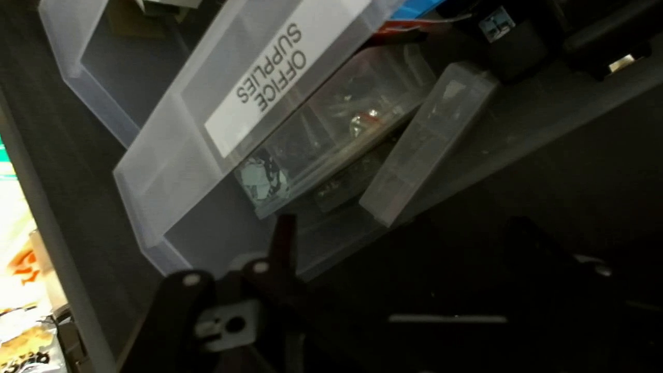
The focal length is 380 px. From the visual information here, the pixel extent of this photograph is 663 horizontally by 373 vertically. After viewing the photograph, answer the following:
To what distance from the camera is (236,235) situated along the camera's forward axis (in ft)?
0.81

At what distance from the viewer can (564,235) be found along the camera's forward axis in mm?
371

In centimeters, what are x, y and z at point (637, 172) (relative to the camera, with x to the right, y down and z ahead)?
(25.7, -1.2, 32.0)

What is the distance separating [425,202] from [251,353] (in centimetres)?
22.6

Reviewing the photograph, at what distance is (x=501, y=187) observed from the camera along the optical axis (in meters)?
0.39

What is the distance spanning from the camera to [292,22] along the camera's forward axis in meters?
0.13

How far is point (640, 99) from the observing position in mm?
294

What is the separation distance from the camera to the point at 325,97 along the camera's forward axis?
0.657 feet

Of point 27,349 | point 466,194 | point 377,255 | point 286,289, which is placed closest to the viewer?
point 286,289

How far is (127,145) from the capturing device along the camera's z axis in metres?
0.24

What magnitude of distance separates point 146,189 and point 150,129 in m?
0.03

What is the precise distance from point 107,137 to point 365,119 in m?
0.16

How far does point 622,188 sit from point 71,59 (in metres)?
0.43

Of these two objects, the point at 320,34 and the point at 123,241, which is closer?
the point at 320,34

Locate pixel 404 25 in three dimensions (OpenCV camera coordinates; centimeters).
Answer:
(3.5, -7.9, 18.4)

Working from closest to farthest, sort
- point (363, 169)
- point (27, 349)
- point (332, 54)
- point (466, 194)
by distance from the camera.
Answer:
point (332, 54) → point (363, 169) → point (466, 194) → point (27, 349)

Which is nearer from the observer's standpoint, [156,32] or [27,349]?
[156,32]

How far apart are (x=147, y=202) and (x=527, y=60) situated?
0.21 m

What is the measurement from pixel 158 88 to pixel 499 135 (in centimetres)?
27.5

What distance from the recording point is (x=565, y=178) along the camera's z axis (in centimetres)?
35.6

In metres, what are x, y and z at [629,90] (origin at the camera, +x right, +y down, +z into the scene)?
(0.216, -0.070, 0.277)

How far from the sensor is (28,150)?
0.688 feet

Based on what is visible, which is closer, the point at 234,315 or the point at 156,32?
the point at 234,315
